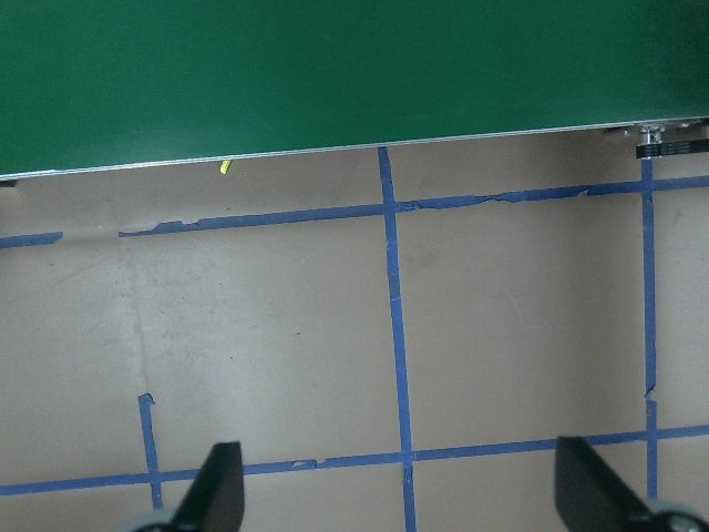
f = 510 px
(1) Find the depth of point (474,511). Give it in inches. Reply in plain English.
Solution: Measured from the camera, point (474,511) is 19.9 in away.
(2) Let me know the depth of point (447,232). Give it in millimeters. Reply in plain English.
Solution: Point (447,232) sits 475 mm from the camera.
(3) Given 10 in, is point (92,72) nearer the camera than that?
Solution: no
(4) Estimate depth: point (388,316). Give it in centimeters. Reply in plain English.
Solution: The z-distance from the camera to point (388,316) is 48.3 cm.
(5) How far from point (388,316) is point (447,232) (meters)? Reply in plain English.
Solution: In the real scene, point (447,232) and point (388,316) are separated by 0.096 m, point to point.
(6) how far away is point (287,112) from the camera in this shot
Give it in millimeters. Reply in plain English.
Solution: Point (287,112) has a depth from the camera of 386 mm.
